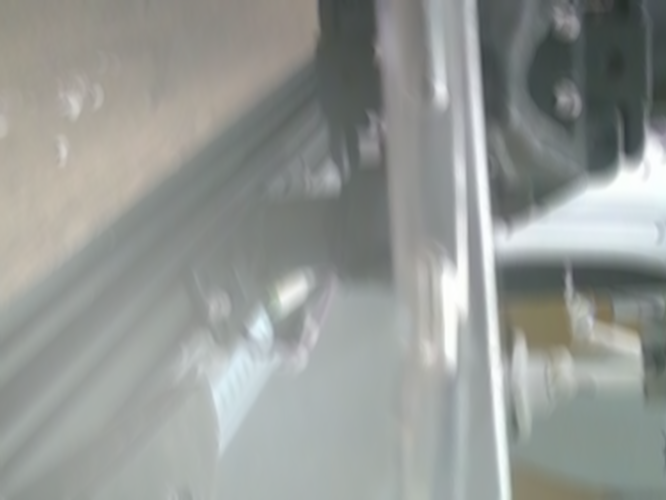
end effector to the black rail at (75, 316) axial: 0.211 m
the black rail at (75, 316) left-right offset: Left: 0.183 m
